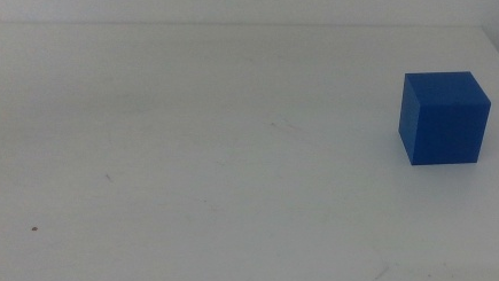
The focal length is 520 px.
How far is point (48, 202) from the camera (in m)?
0.344
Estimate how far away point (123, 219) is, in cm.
33.3
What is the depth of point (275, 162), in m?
0.388
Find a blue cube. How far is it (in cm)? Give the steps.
Pixel: (445, 117)
Endpoints: (445, 72), (445, 163)
Size in pixels = 163 − 72 = 91 px
Physical size ≈ 6.7 cm
Depth = focal length × physical size ÷ size in pixels = 520 × 6.7 ÷ 91 = 38.3 cm
